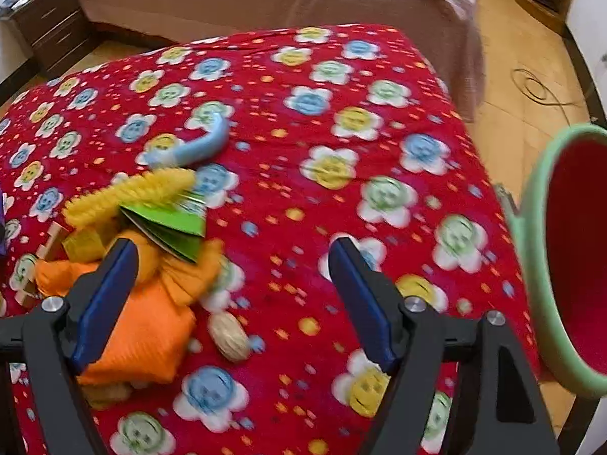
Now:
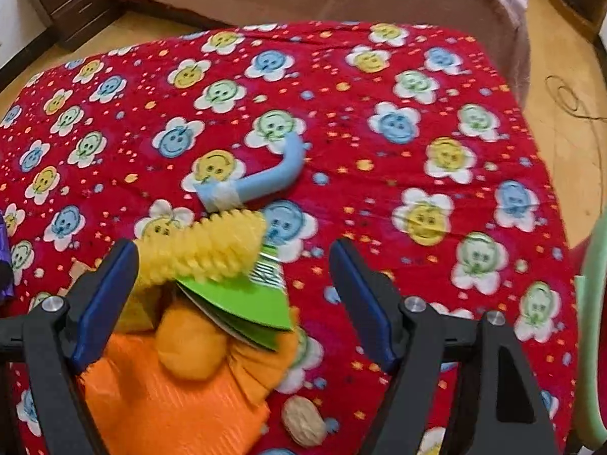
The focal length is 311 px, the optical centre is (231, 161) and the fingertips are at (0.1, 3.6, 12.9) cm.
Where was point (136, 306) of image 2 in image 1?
[93, 234]
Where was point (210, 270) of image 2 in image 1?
[144, 197]
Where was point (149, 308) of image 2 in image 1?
[103, 236]
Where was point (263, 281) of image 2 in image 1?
[187, 210]
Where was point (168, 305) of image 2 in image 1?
[117, 232]
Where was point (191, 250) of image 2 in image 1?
[131, 184]
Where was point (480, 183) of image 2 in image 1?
[386, 138]
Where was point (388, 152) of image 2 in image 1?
[300, 122]
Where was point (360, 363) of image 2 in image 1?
[277, 284]
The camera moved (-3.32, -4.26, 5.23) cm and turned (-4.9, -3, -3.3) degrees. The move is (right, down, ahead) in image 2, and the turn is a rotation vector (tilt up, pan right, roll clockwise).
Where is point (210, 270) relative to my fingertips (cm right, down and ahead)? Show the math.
Same point in image 1: (144, 197)
Lens distortion: small
Corrected for the turn = (144, 197) rotated by (4.9, 3, 3.3) degrees = (161, 165)
Shift in y = 165 - 270 = -105 px
Pixels from centre = 165 - 161 = 4 px
Depth = (focal length · move down - pixels from centre · move ahead) / shift = (311 · (-4.26) - 4 · 5.23) / (-105) = (-1324.86 - 20.92) / (-105) = -1345.78 / (-105) = 12.8 cm
Right of the camera ≈ -0.9 cm
Down from the camera ≈ 4.7 cm
From the fingertips = (right, down, depth) - fingertips = (-0.9, 4.7, 12.8) - (0.1, 3.6, 12.9) = (-1.0, 1.1, -0.1) cm
Would closing now pinch that exact spot? maybe
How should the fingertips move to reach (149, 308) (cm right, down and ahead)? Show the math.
Same point in image 1: (103, 236)
Lens distortion: too large to triangulate
Estimated depth ≈ 13.1 cm
Right of the camera ≈ -3.9 cm
Down from the camera ≈ 7.0 cm
From the fingertips = (right, down, depth) - fingertips = (-3.9, 7.0, 13.1) - (0.1, 3.6, 12.9) = (-4.0, 3.4, 0.2) cm
Would closing now pinch that exact spot? no
